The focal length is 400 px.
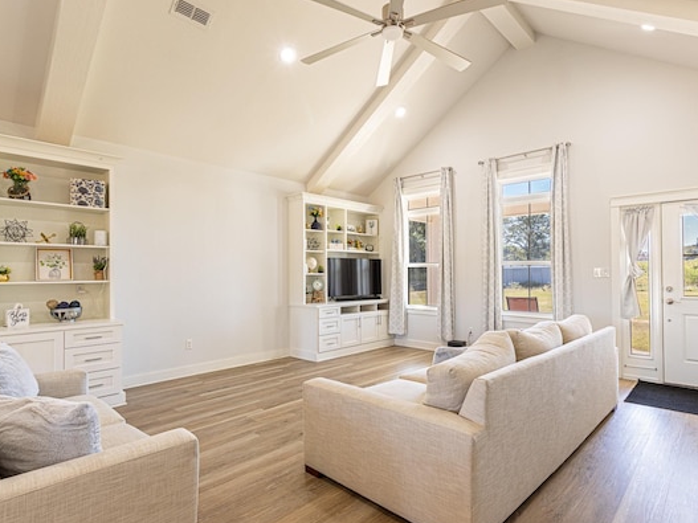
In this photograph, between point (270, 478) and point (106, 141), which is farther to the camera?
point (106, 141)

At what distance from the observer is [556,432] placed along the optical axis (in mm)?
2403

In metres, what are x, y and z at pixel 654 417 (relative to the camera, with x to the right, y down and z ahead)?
(2.68, 1.37, 3.42)

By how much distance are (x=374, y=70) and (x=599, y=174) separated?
9.98ft

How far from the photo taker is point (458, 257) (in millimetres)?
6162

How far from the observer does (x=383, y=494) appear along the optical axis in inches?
82.1

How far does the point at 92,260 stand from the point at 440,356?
3758 millimetres

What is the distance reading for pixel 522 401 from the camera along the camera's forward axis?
80.1 inches

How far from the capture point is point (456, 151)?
6.24m

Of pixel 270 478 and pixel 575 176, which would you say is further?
pixel 575 176

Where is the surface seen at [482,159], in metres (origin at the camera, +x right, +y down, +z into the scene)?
(1.98, -1.50, 5.93)

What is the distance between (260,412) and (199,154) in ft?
10.8

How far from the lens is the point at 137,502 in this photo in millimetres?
1449

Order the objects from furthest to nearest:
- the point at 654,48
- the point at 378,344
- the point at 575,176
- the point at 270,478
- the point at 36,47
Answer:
the point at 378,344
the point at 575,176
the point at 654,48
the point at 36,47
the point at 270,478

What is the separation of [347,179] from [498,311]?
321cm

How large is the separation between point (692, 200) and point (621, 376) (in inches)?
84.0

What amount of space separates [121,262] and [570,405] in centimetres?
456

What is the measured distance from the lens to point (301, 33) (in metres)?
4.11

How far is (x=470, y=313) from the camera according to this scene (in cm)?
602

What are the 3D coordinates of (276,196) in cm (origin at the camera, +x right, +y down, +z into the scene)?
(-109, -97, 613)

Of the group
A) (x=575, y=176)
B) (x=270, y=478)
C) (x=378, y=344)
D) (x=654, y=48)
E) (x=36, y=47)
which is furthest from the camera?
(x=378, y=344)

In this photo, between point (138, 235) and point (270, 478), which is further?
point (138, 235)

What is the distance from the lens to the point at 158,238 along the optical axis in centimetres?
489
